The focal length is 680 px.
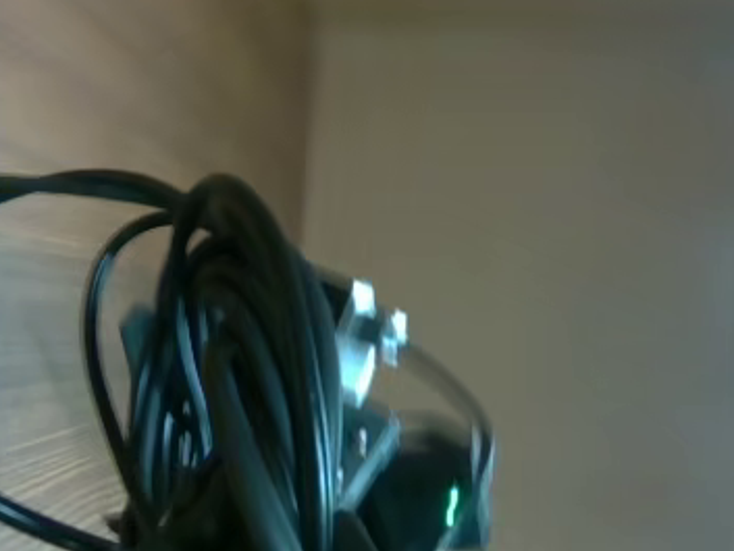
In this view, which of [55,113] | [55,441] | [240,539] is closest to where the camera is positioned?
[240,539]

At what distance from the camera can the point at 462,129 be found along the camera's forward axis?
1.007 m

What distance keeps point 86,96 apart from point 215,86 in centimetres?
21.4

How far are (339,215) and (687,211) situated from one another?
1.576 feet

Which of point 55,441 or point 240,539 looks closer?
point 240,539

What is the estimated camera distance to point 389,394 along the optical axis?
1005 millimetres

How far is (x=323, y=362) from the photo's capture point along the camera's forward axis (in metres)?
0.096

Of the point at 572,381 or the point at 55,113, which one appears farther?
the point at 572,381

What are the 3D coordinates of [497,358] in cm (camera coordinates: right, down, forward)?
(18.5, 12.0, 98.5)

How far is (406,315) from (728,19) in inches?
22.23

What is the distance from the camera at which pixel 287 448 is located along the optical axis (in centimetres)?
9.1

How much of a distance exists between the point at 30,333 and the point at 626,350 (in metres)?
0.805

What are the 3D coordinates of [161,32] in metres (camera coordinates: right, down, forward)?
(-0.159, -0.187, 0.512)

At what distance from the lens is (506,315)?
0.986 m

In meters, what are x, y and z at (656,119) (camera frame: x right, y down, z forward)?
(0.394, -0.213, 0.970)

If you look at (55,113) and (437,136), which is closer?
(55,113)

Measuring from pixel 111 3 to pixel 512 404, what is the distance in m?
0.753

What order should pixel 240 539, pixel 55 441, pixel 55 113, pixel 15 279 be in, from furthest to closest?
1. pixel 55 441
2. pixel 55 113
3. pixel 15 279
4. pixel 240 539

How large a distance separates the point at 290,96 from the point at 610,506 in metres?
0.710

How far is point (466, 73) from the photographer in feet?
3.313

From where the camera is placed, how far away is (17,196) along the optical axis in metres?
0.362

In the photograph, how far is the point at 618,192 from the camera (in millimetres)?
971

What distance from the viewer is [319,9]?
3.104 feet
